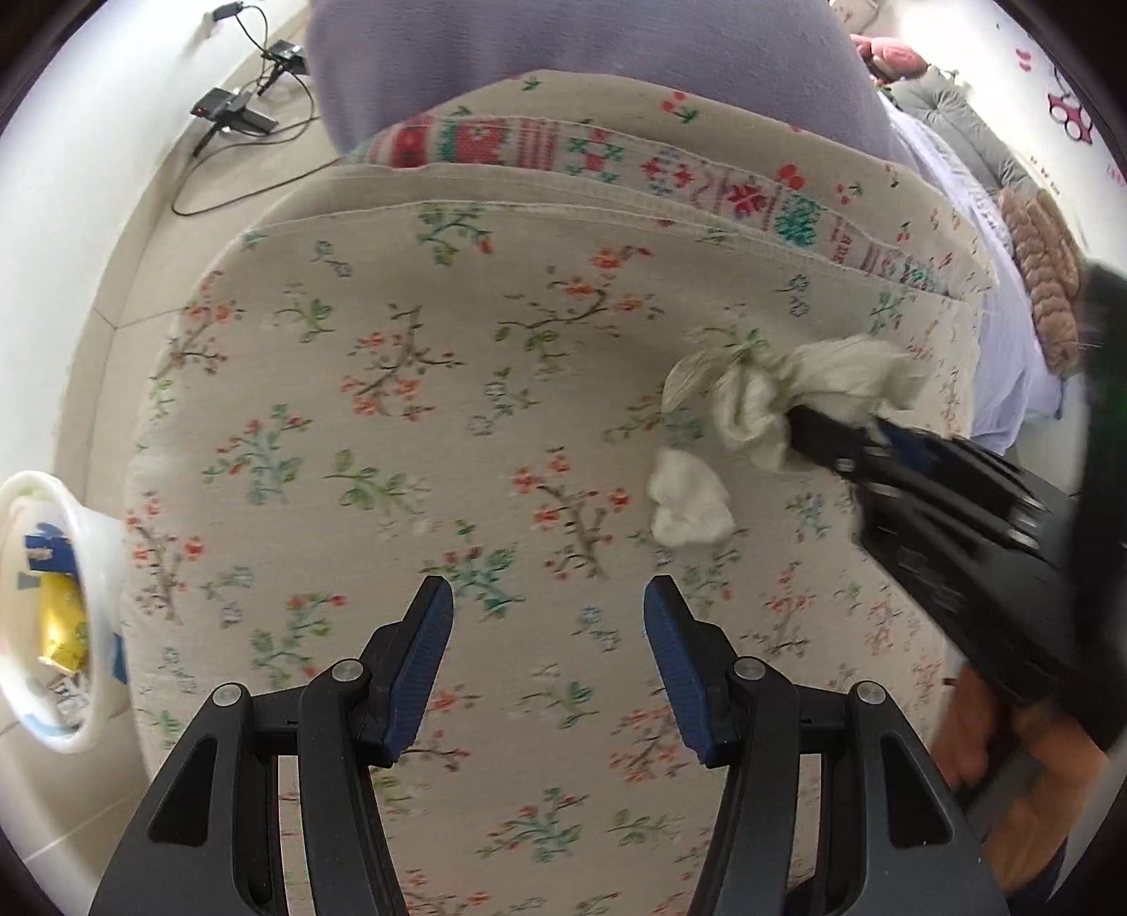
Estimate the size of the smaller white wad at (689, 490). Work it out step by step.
Real size: about 4.8 cm
Opposite edges: (687, 452), (694, 543)
Size in pixels = sqrt((694 - 687)^2 + (543 - 452)^2) = 91 px
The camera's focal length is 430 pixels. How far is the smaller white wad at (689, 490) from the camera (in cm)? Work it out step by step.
Depth = focal length * real size / size in pixels = 430 * 4.8 / 91 = 22.7 cm
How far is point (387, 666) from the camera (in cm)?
7.7
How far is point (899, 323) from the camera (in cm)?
16.5
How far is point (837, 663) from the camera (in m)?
0.225
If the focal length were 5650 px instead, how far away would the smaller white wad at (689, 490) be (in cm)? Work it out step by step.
Depth = focal length * real size / size in pixels = 5650 * 4.8 / 91 = 298.0 cm
